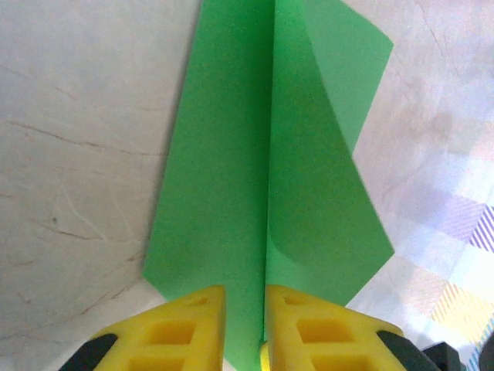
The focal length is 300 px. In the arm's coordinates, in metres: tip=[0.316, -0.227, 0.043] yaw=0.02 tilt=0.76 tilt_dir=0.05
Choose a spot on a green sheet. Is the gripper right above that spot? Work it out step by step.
Green sheet: at (325, 245)
Spot straight below the gripper: (203, 268)
Gap right in the image: about 0.046 m
Gap up in the image: about -0.003 m
Image right, in the arm's axes = (cos(yaw), sin(yaw)) = (cos(0.02), sin(0.02)) = (1.000, 0.020)
Image up, in the arm's axes = (-sin(yaw), cos(yaw)) = (-0.020, 1.000)
Move = gap right * image right + gap up * image up = 0.046 * (1.000, 0.020) + (-0.003) * (-0.020, 1.000) = (0.046, -0.002) m
New position = tip + move = (0.316, -0.227) + (0.046, -0.002) = (0.362, -0.229) m
Distance to move = sqrt(0.046^2 + (-0.002)^2) = 0.046 m
Lined up (within 0.02 m)? 0.046 >= 0.02, so no
